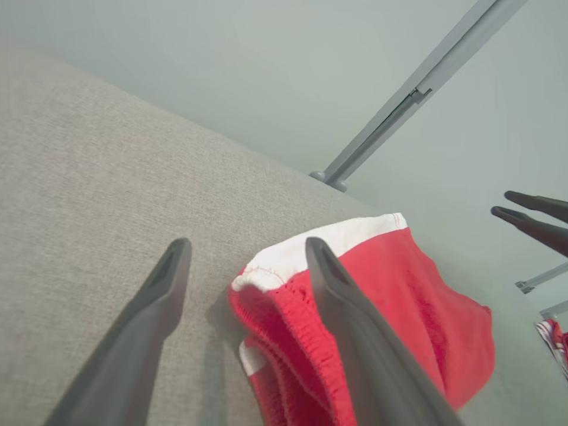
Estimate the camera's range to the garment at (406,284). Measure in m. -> It's 0.281 m away.
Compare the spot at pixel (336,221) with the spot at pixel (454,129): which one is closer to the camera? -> It looks like the spot at pixel (336,221) is nearer.
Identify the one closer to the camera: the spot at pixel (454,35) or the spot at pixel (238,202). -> The spot at pixel (238,202), by the look of it.
